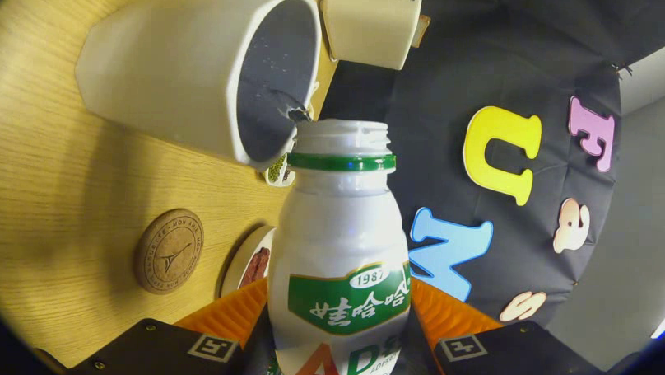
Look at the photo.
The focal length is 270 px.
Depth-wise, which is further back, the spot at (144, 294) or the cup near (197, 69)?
The spot at (144, 294)
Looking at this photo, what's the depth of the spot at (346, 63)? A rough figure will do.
Roughly 78 centimeters
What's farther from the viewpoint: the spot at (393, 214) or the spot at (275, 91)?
The spot at (275, 91)
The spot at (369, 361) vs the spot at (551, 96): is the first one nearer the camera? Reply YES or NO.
YES
